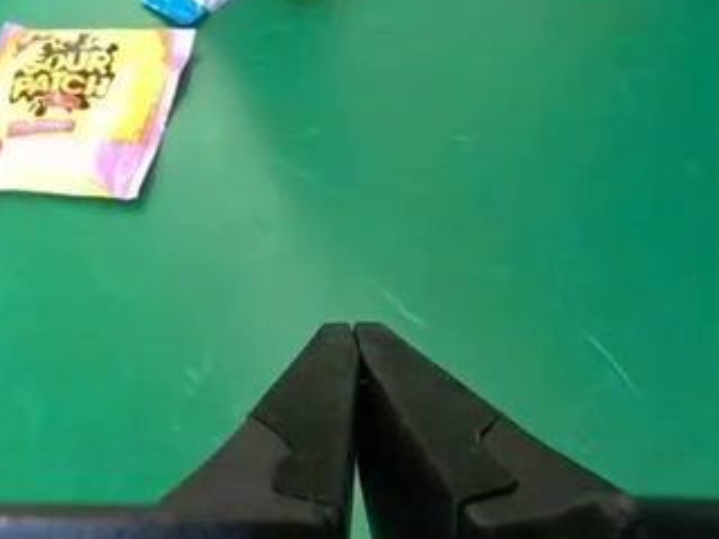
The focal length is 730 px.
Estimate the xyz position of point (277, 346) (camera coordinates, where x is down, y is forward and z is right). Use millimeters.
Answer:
(21, 200, -23)

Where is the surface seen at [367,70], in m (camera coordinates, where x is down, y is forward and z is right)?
(-0.070, 0.256, 0.002)

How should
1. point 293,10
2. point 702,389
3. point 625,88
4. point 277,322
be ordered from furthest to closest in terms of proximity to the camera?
point 293,10
point 625,88
point 277,322
point 702,389

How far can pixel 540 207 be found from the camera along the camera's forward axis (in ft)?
0.712

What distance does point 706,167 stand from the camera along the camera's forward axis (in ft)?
0.720

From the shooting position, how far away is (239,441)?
69 mm

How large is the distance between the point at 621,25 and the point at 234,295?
0.162 metres

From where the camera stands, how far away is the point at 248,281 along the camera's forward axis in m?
0.212

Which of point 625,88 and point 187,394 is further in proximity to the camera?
point 625,88

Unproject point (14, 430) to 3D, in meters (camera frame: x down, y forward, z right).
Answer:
(0.044, 0.193, -0.094)

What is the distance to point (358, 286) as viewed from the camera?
0.684 ft

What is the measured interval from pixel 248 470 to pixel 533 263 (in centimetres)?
15.6

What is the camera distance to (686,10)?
0.256m

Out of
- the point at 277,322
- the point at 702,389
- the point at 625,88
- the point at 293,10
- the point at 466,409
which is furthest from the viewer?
the point at 293,10

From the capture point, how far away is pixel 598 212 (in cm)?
21.4

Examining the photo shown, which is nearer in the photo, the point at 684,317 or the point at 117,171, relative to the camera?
the point at 684,317

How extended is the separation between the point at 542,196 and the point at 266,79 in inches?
4.20

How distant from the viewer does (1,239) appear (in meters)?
0.231

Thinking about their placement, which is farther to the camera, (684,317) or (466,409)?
(684,317)

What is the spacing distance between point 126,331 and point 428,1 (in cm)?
16.5

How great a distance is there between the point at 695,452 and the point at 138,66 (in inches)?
8.57

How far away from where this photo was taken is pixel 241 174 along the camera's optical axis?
0.773ft

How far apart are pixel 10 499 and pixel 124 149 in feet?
0.390
